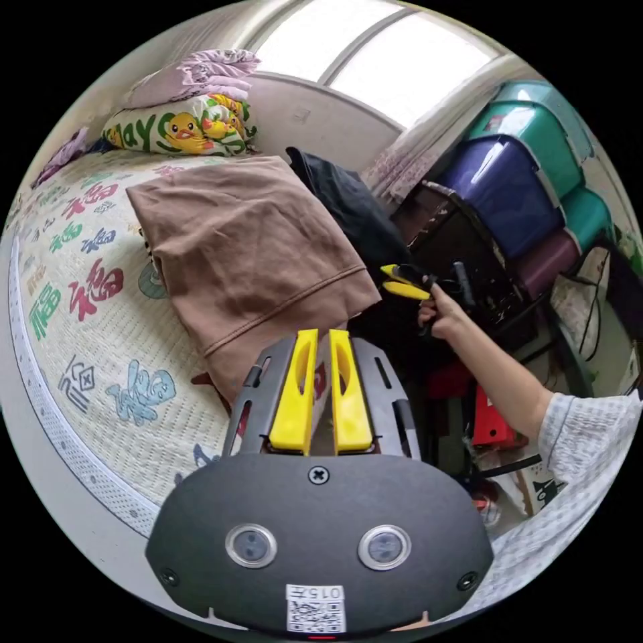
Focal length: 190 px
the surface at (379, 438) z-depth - 6.0 cm
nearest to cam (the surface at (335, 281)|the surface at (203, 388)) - the surface at (203, 388)
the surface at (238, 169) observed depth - 25.4 cm
